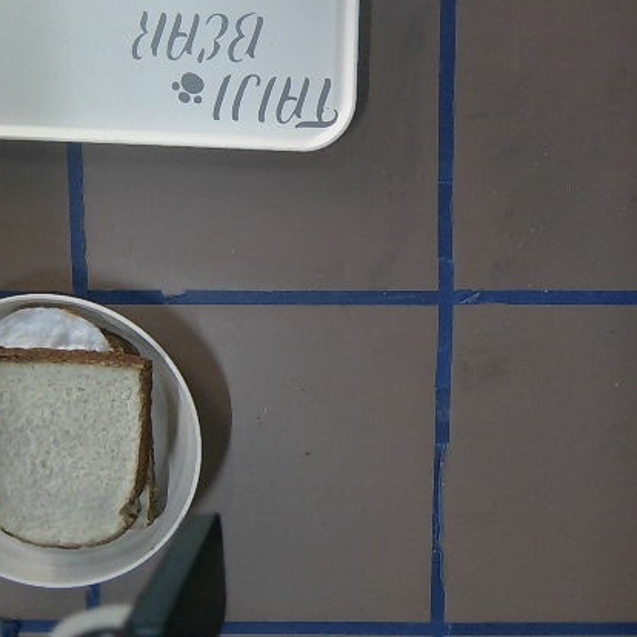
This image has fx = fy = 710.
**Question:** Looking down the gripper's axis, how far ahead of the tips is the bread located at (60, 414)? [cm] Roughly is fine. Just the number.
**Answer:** 29

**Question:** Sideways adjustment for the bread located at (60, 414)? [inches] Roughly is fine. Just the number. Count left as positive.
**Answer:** 9

